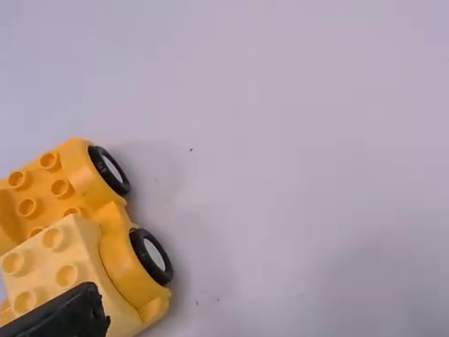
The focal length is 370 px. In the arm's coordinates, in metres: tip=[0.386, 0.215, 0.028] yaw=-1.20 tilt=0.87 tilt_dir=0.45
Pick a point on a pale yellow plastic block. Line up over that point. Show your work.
Pale yellow plastic block: at (58, 258)
Spot straight below the gripper: (294, 311)
Error right in the image ~ -0.084 m
Error up in the image ~ 0.016 m
Image right, in the arm's axes = (cos(yaw), sin(yaw)) = (cos(-1.20), sin(-1.20)) = (0.362, -0.932)
Image up, in the arm's axes = (-sin(yaw), cos(yaw)) = (0.932, 0.362)
Move = error right * image right + error up * image up = -0.084 * (0.362, -0.932) + 0.016 * (0.932, 0.362) = (-0.015, 0.084) m
New position = tip + move = (0.386, 0.215) + (-0.015, 0.084) = (0.371, 0.299) m
Length of the move = sqrt((-0.015)**2 + 0.084**2) = 0.085 m
Already lined up (within 0.02 m)? 0.085 >= 0.02, so no
